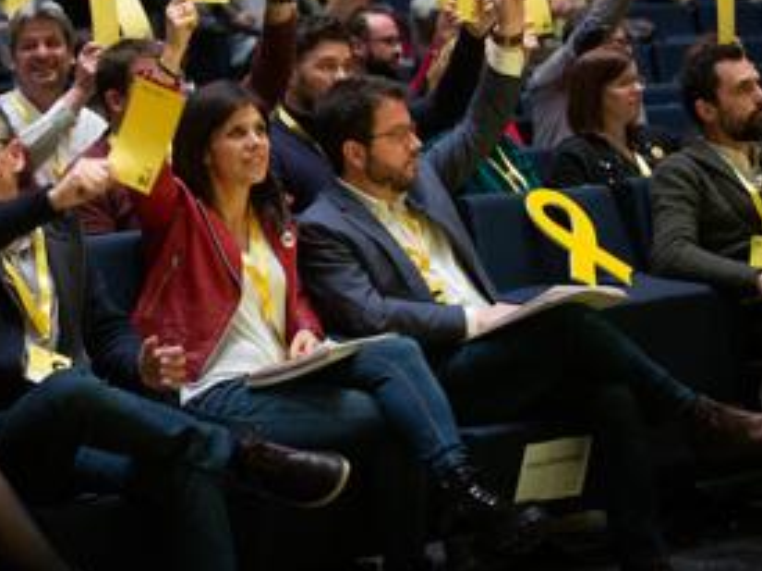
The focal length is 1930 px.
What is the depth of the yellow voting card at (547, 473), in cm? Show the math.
Edge pixels: (518, 470), (587, 469)
Actual size ≈ 12.6 cm
Size in the image = √((587 − 518)² + (470 − 469)²) = 69 px
Depth = focal length × actual size ÷ size in the image = 1930 × 12.6 ÷ 69 = 352.4 cm
